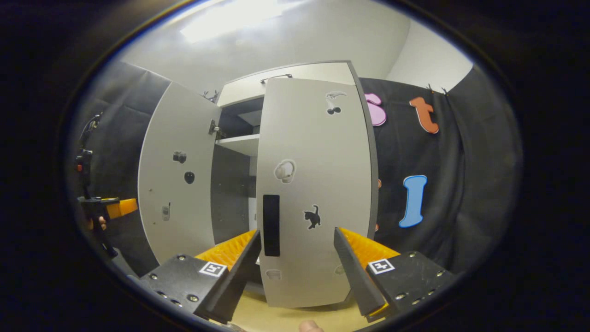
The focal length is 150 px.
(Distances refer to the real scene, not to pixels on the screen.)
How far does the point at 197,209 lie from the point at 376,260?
0.467m

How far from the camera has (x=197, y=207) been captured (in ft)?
1.196

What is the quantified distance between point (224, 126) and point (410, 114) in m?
0.933

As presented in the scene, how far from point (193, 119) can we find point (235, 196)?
1.308ft

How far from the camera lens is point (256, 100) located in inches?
17.49

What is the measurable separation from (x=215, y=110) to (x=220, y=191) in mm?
341

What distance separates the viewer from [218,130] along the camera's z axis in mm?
455

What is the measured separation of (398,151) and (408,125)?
7.44 inches

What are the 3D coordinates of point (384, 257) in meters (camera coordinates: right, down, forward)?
(0.064, 0.072, 0.074)

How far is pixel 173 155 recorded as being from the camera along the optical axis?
281 millimetres

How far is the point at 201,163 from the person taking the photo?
1.296 ft

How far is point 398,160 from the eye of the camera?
605 mm

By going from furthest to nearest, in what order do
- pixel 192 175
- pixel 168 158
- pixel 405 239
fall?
pixel 405 239, pixel 192 175, pixel 168 158

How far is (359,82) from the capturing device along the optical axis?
36.2cm

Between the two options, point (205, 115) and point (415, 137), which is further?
point (415, 137)

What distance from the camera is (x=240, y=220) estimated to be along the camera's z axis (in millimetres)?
612

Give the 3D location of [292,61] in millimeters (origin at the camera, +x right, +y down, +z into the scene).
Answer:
(-26, -1371, 1226)

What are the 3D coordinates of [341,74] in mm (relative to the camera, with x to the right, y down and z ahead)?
(152, -355, 375)

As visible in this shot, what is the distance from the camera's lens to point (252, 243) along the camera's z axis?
0.116 metres

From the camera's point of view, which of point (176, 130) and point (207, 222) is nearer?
point (176, 130)

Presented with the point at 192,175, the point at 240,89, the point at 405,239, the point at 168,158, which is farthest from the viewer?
the point at 405,239

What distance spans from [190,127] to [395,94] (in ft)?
3.302

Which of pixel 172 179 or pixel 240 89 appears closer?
pixel 172 179
